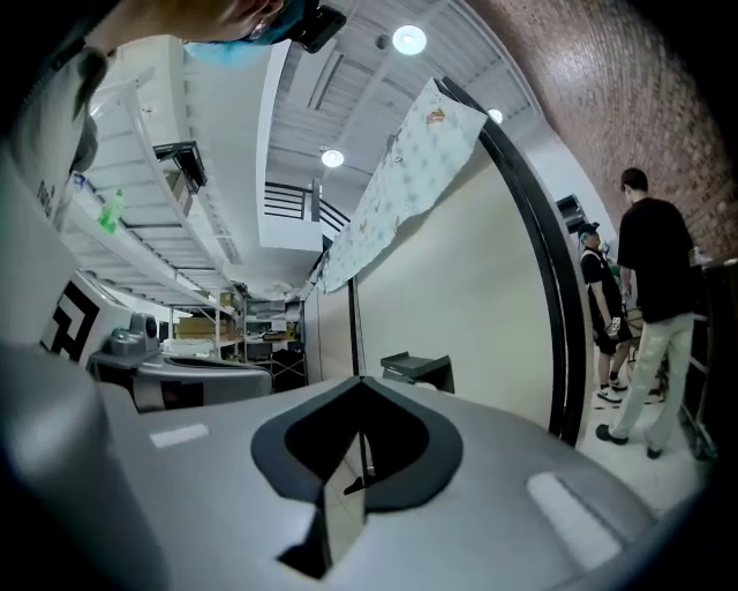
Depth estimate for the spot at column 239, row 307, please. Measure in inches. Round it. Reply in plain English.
Measured from the camera, the spot at column 239, row 307 is 111 in away.
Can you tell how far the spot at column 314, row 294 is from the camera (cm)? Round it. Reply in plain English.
From where the picture was taken, the spot at column 314, row 294 is about 193 cm away.
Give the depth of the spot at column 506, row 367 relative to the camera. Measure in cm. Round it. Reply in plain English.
The spot at column 506, row 367 sits 24 cm from the camera.
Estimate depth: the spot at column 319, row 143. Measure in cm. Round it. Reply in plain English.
Looking through the camera, the spot at column 319, row 143 is about 366 cm away.
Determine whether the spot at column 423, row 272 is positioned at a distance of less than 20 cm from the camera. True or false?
False.
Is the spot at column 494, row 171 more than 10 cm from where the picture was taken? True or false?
True.
